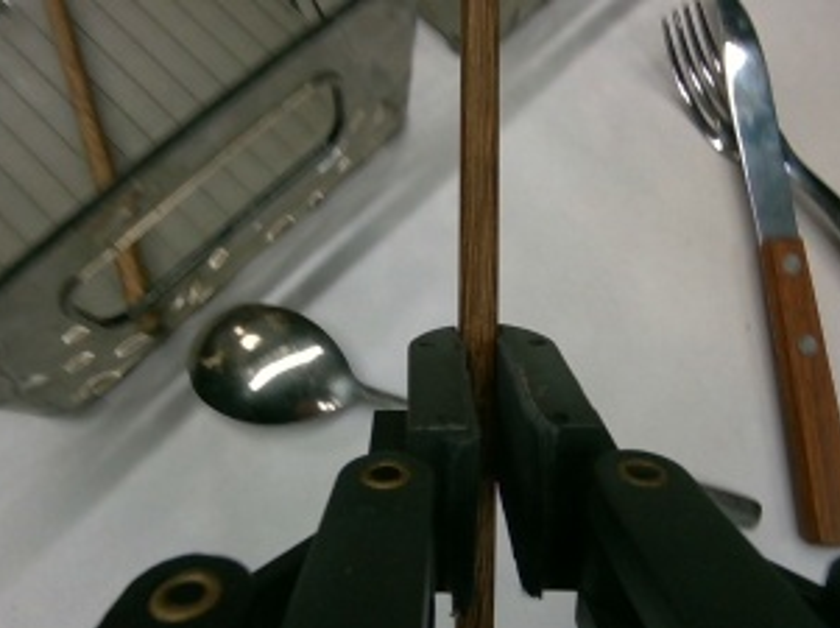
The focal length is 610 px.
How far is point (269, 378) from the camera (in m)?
0.187
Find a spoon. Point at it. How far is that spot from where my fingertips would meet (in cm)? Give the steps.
Where the fingertips would meet: at (478, 375), depth ≈ 11.4 cm
Spoon: at (272, 378), depth ≈ 18.7 cm
Ahead = object depth − fingertip depth = 18.7 − 11.4 = 7.3 cm
Right of the fingertips ≈ -5.7 cm
Down from the fingertips ≈ 0.6 cm
Distance = √(ahead² + right² + down²) = √(7.3² + (-5.7)² + 0.6²) = 9.3 cm
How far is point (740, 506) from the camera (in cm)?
19.0
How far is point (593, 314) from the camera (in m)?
0.203
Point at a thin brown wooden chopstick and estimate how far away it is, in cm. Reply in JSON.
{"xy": [473, 230], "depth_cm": 8.6}
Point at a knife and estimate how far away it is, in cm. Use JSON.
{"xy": [827, 509], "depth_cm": 18.3}
